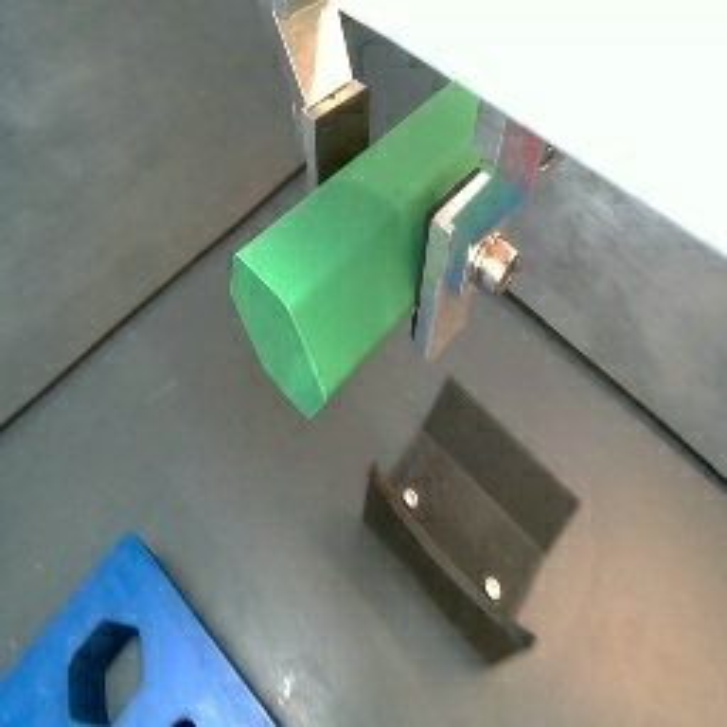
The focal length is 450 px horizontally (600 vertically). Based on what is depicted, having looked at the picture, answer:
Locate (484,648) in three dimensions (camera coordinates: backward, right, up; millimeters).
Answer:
(-297, 87, -142)

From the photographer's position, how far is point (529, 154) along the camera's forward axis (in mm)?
97

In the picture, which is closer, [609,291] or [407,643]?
[407,643]

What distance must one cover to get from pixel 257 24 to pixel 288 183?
0.393 feet

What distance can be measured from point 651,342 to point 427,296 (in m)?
0.351

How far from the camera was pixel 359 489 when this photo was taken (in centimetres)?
35.4

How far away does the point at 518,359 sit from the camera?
0.414 metres

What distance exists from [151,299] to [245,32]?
0.721ft

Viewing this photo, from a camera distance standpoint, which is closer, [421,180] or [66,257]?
[421,180]

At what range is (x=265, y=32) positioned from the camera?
45.2 cm

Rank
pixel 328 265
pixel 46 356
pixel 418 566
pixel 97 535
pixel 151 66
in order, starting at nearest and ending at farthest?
pixel 328 265 < pixel 418 566 < pixel 97 535 < pixel 46 356 < pixel 151 66

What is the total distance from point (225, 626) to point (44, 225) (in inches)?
11.04

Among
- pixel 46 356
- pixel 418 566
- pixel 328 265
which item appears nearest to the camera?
pixel 328 265

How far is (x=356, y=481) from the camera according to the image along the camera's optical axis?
1.171 feet

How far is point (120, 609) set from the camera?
0.264 m

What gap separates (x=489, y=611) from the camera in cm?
26.4

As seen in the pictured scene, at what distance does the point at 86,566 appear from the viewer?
1.047ft

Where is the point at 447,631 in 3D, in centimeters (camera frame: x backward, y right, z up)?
(-31.5, 6.6, -14.2)

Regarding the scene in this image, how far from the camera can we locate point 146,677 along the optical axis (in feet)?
0.819

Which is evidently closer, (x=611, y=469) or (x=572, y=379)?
(x=611, y=469)

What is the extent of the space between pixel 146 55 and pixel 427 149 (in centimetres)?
36.0

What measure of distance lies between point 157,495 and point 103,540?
4.3 centimetres

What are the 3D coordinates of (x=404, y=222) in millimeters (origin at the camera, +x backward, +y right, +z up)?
(-130, 15, 31)
